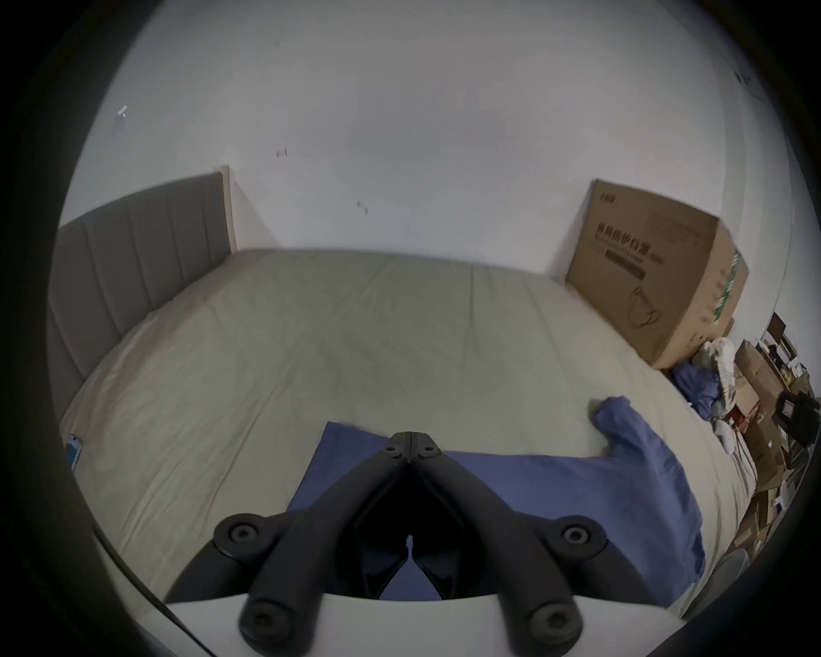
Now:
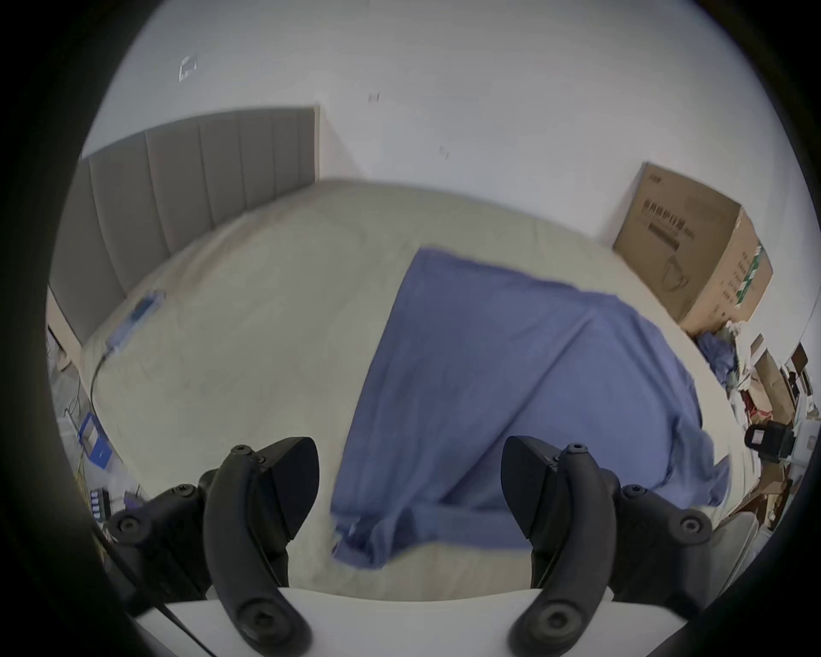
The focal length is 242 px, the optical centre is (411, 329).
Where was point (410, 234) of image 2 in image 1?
[302, 349]
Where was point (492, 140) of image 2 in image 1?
[415, 184]
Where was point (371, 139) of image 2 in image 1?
[283, 201]
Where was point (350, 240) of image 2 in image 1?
[230, 374]
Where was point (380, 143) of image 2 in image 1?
[293, 204]
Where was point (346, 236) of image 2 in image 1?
[227, 366]
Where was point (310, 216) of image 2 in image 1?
[201, 327]
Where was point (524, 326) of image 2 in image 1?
hidden
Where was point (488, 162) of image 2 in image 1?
[413, 211]
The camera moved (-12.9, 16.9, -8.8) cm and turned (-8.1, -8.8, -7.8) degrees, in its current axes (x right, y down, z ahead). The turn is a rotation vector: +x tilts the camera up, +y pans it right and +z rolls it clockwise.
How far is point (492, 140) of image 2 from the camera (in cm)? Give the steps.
Same point in image 1: (415, 184)
Lens distortion: too large to triangulate
Depth ≈ 76.7 cm
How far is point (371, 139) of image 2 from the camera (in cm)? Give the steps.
Same point in image 1: (283, 201)
Lens distortion: too large to triangulate
Depth ≈ 85.0 cm
